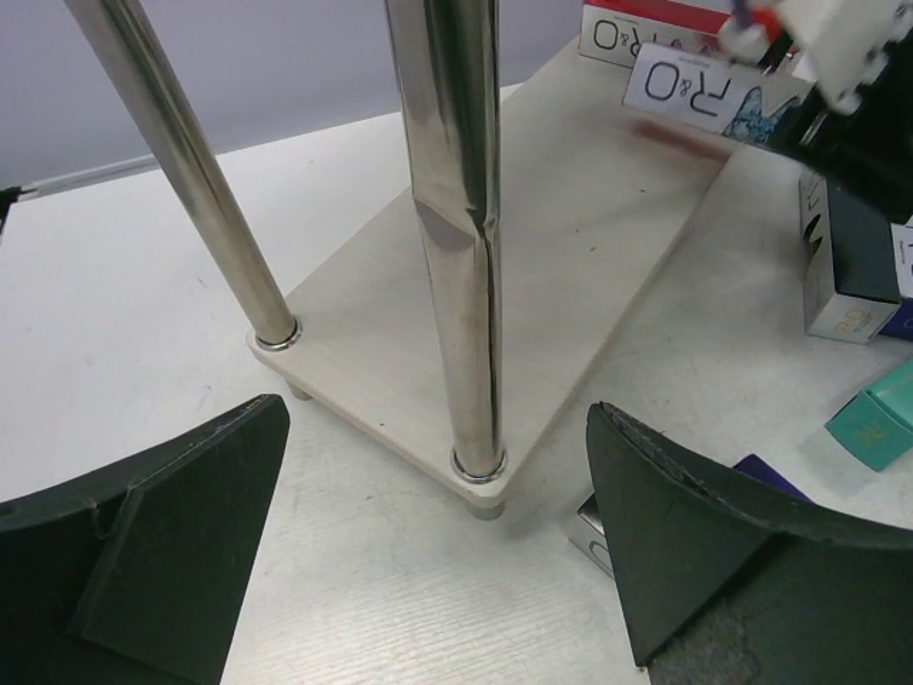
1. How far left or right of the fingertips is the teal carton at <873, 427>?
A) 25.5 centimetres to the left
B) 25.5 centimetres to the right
B) 25.5 centimetres to the right
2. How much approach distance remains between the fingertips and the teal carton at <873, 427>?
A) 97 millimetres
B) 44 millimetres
A) 97 millimetres
